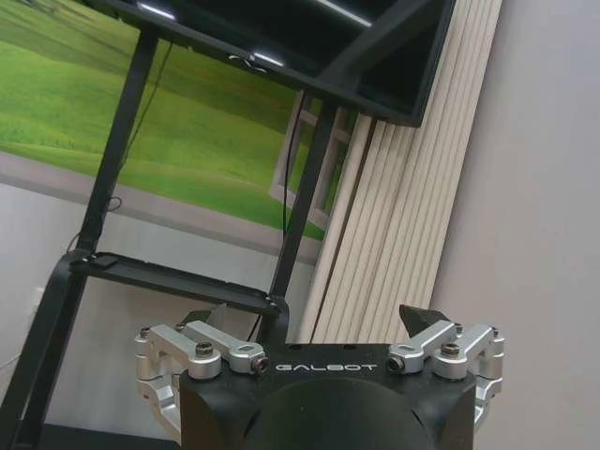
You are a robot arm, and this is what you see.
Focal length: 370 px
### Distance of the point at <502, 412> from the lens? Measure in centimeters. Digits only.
83.4

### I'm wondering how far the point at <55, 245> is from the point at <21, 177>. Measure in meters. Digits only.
0.208

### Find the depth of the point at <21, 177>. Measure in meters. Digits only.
1.021

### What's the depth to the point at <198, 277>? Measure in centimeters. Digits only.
102.8

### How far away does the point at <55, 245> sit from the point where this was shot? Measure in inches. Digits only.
41.2

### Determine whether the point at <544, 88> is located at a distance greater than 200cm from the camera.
no

